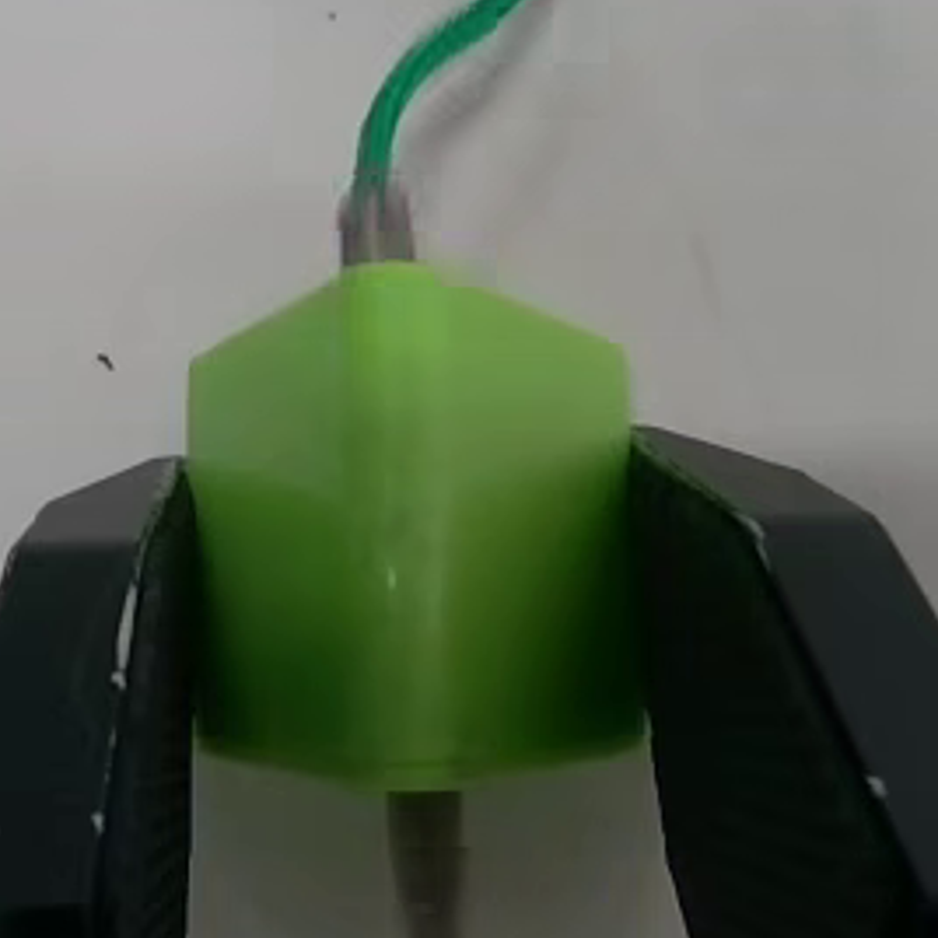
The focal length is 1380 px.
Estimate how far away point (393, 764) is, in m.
0.075
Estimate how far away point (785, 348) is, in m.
0.103
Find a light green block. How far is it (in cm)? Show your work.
Location: (407, 442)
Edges: (402, 263), (424, 787)
Apparent size = √((424 - 402)² + (787 - 263)²) = 524 px
Real size ≈ 3.1 cm
Distance = focal length · real size / apparent size = 1380 · 3.1 / 524 = 8.2 cm
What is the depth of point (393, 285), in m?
0.084
